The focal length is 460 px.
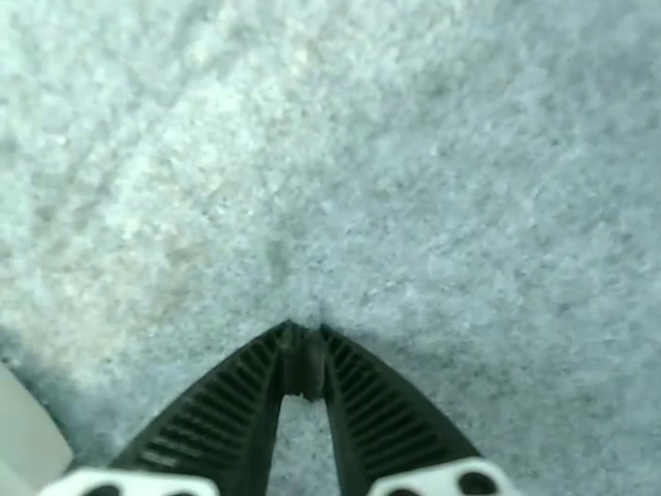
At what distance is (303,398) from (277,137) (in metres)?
0.068

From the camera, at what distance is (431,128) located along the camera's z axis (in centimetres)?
9.8

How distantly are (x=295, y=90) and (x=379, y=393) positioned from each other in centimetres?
6.4

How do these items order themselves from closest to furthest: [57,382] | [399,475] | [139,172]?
[399,475] < [139,172] < [57,382]

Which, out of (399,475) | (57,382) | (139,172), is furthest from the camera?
(57,382)

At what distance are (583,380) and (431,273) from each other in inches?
2.02

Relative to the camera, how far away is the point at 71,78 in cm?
9.4

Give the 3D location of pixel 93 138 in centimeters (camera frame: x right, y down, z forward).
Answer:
(-5.3, -2.3, 9.9)

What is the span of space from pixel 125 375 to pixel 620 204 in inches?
4.98

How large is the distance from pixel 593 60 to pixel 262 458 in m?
0.102

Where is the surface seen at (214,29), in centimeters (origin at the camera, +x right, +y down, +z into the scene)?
(-2.5, -4.2, 9.1)

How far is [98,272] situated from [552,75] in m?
0.109

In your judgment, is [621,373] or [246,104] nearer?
[246,104]

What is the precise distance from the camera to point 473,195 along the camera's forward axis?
0.103 m

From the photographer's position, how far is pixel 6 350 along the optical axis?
11.9cm

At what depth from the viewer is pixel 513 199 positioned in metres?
0.103

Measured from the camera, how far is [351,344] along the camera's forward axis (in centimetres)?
10.7

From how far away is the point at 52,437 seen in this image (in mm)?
125

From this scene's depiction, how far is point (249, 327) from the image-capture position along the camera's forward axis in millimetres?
116

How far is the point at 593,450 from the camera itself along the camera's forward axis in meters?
0.129

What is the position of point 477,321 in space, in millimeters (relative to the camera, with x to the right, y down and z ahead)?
(33, 18, 115)

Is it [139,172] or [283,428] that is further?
[283,428]

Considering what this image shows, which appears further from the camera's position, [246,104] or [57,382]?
[57,382]
